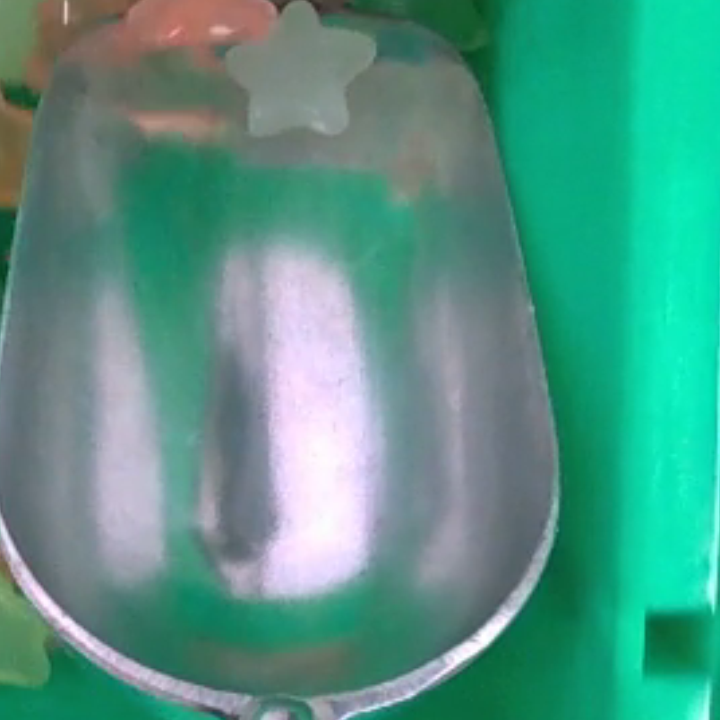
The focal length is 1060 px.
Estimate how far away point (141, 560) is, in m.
0.103
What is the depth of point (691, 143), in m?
0.094
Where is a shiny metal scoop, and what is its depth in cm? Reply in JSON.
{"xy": [272, 439], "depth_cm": 11.2}
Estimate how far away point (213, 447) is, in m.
0.112
